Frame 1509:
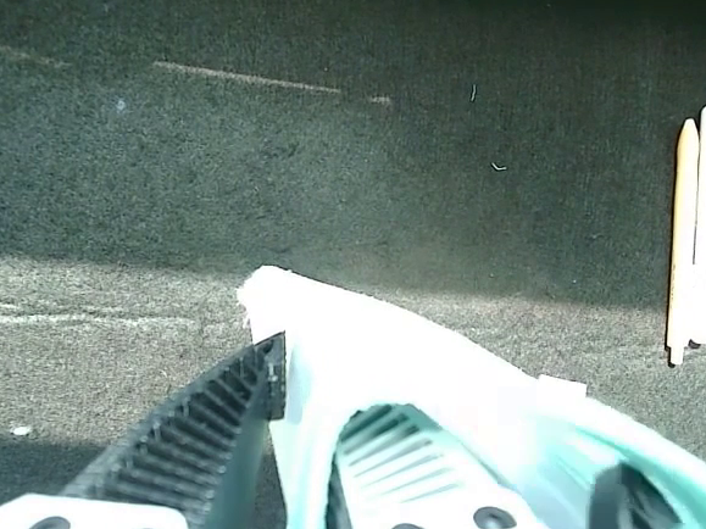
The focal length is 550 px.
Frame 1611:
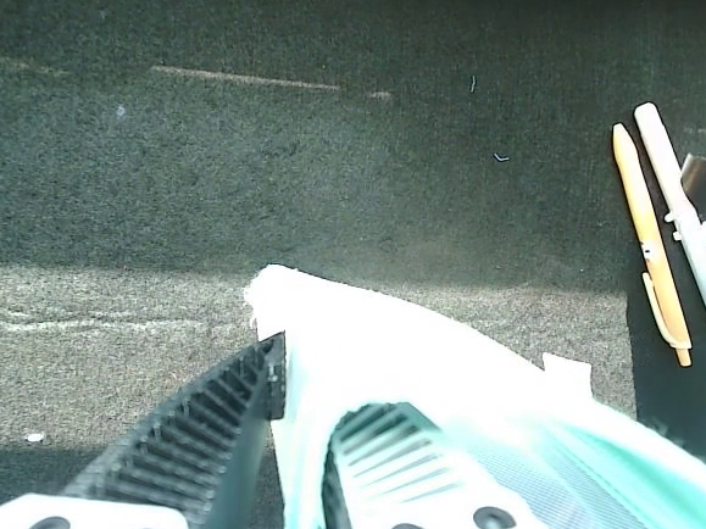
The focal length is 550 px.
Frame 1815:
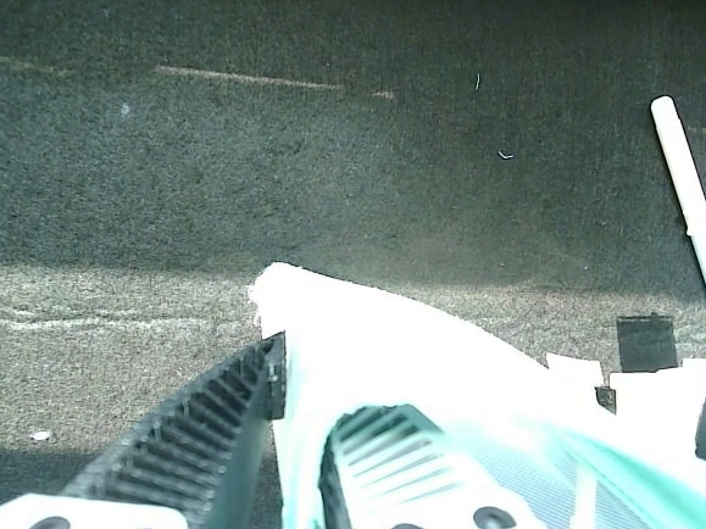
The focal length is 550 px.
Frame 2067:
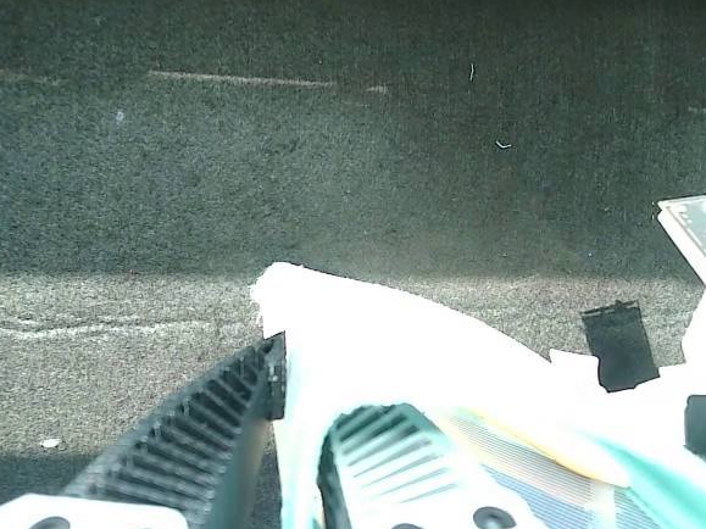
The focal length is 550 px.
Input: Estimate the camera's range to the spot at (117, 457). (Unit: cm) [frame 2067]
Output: Around 8.5 cm
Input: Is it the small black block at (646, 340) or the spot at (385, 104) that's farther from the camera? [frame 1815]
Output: The small black block at (646, 340)
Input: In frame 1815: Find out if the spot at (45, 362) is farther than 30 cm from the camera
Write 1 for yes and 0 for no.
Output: 0
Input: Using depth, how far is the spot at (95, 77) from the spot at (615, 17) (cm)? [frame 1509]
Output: Around 20.9 cm
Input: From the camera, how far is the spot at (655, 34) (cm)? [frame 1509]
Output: Around 23.9 cm
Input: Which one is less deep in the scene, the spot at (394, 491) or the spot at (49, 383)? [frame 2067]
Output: The spot at (394, 491)
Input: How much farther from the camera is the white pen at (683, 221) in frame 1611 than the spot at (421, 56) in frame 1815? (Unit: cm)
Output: 3.4 cm
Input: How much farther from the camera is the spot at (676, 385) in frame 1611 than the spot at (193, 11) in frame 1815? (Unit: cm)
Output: 6.5 cm
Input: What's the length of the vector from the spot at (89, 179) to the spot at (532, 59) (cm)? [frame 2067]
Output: Around 18.3 cm
